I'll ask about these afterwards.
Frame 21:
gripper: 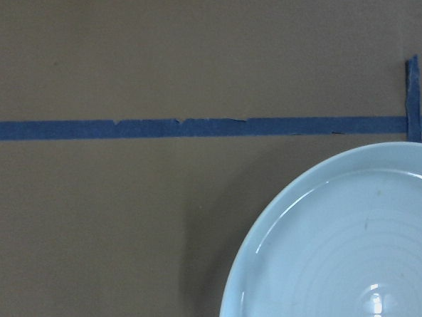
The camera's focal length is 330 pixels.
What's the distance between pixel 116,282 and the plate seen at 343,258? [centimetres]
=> Measured in 3D, the distance from pixel 116,282 to the plate seen at 343,258 is 11.9 cm.
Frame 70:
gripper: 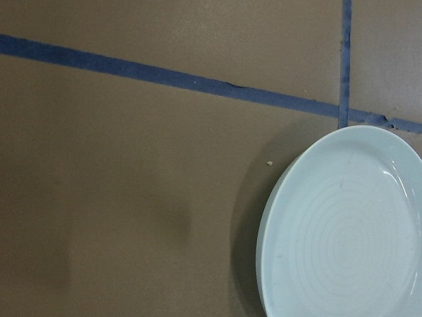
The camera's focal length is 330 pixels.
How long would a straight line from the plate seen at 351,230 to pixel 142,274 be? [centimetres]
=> Pixel 142,274 lies at a distance from the plate seen at 351,230 of about 16.4 cm.
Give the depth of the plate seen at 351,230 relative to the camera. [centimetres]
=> Relative to the camera, the plate seen at 351,230 sits at a depth of 25.7 cm.
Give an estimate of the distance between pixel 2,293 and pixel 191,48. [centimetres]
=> The estimated distance from pixel 191,48 to pixel 2,293 is 16.9 cm.
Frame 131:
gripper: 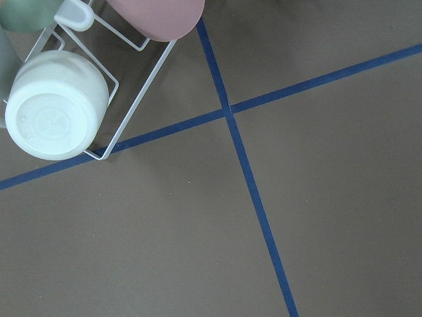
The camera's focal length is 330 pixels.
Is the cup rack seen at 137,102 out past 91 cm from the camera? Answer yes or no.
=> No.
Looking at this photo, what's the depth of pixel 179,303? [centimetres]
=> Along the camera's viewing axis, pixel 179,303 is 38.5 cm out.
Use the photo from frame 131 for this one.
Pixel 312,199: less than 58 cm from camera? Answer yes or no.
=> Yes.
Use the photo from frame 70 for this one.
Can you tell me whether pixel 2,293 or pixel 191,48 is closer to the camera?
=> Weighing pixel 2,293 against pixel 191,48 for camera distance, the nearer is pixel 2,293.
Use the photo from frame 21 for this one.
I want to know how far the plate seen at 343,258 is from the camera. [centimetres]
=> Relative to the camera, the plate seen at 343,258 sits at a depth of 17.4 cm.
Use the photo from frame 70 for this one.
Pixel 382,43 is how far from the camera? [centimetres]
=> The camera depth at pixel 382,43 is 28.2 cm.
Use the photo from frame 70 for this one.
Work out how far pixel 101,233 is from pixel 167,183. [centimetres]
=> The real-world distance between pixel 101,233 and pixel 167,183 is approximately 4.6 cm.
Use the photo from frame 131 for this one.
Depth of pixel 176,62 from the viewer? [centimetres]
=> Pixel 176,62 appears at a camera distance of 37.7 cm.
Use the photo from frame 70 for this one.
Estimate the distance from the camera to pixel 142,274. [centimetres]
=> The distance between the lens and pixel 142,274 is 19.1 cm.
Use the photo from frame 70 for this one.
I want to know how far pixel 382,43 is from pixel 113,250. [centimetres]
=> distance from pixel 382,43 to pixel 113,250 is roughly 27.0 cm
